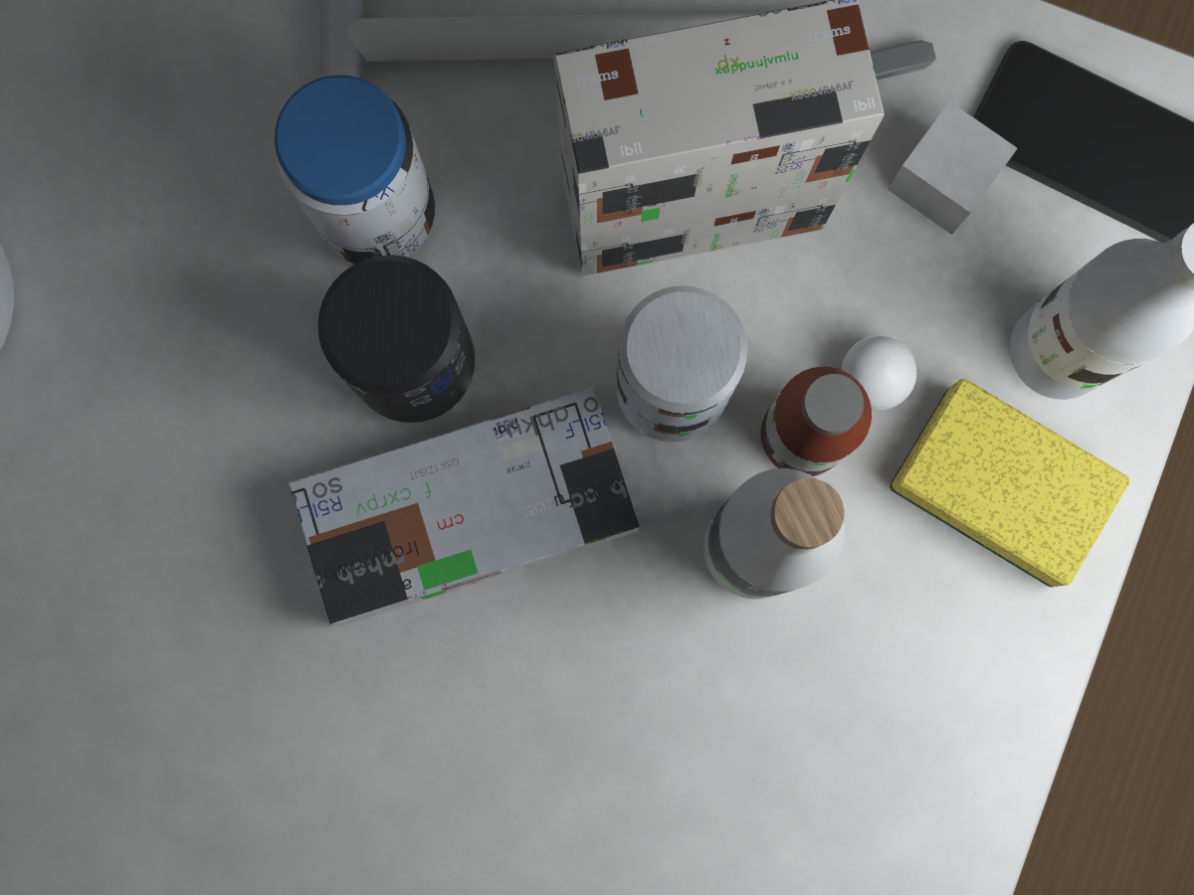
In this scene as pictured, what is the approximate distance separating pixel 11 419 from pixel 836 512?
0.51m

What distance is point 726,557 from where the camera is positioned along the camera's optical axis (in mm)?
774

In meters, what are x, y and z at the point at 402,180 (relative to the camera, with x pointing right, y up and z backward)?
(-0.101, 0.139, -0.805)

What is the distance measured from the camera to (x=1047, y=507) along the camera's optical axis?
2.850ft

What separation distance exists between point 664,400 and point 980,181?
0.24m

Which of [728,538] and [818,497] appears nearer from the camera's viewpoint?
[818,497]

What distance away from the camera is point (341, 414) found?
0.91 m

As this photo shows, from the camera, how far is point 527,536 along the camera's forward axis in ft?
2.83

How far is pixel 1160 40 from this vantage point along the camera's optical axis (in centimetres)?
186.5

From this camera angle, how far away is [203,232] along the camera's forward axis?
923mm

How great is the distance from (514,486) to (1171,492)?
1.17 meters

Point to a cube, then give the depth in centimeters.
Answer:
(951, 168), 87.9 centimeters

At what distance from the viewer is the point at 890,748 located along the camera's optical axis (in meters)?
0.88

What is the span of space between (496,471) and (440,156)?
7.91 inches

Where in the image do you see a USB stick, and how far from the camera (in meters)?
(902, 59), 0.927 meters

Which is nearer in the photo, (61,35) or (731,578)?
(731,578)

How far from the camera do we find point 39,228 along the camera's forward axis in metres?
0.92

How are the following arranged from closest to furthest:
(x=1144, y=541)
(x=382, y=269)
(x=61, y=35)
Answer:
(x=382, y=269), (x=61, y=35), (x=1144, y=541)

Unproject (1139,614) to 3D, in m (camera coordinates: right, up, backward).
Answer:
(0.622, -0.191, -1.777)
